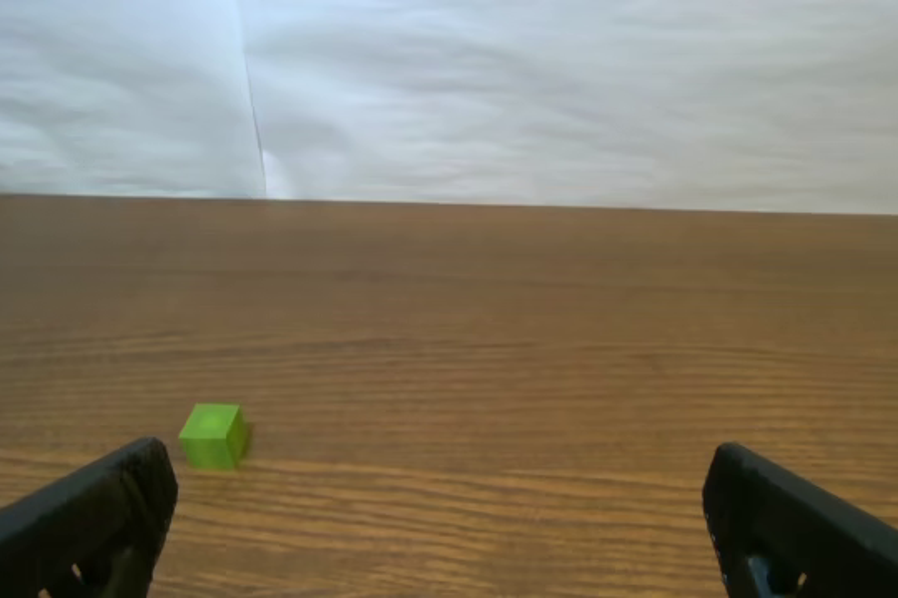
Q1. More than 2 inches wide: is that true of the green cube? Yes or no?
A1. no

